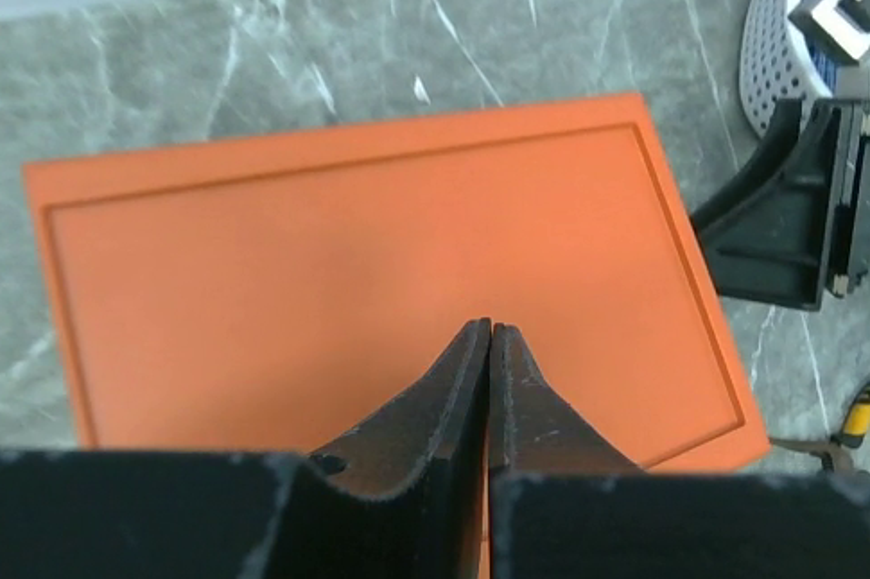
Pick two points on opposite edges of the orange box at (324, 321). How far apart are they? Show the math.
Actual size ≈ 23.1 cm
Opposite edges: (61, 351), (710, 278)
Apparent size = √((710 − 61)² + (351 − 278)²) = 653 px
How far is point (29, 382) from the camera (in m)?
0.308
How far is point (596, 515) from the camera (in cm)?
3.2
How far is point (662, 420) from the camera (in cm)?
26.8
